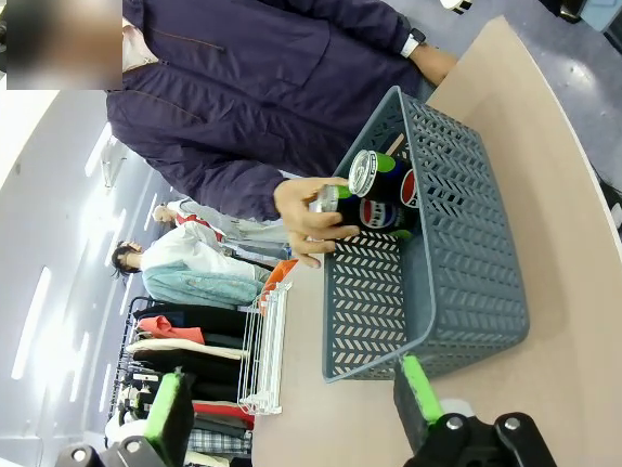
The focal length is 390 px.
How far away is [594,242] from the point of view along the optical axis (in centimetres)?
27.3

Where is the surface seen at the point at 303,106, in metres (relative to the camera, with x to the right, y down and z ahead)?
(-0.012, -0.220, 0.659)

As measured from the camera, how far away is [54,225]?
2905 mm

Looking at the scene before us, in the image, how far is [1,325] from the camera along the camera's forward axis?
2.29 metres

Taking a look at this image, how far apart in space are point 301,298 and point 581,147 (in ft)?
2.78

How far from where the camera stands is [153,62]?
610 mm

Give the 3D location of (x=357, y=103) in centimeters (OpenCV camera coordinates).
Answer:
(8.2, -23.0, 66.8)

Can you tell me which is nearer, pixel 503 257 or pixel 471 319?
pixel 471 319

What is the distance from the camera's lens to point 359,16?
0.60 m

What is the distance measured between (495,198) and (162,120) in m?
0.56

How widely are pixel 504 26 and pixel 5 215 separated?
10.477 feet

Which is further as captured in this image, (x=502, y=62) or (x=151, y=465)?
(x=502, y=62)

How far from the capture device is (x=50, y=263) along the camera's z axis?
9.455ft

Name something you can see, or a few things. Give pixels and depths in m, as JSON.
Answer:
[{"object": "Pepsi can", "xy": [381, 186], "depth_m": 0.523}, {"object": "basket", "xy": [474, 274], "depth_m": 0.326}]

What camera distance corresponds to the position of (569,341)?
0.901 feet

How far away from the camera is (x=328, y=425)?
0.69 m

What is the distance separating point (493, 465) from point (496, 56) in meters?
0.51
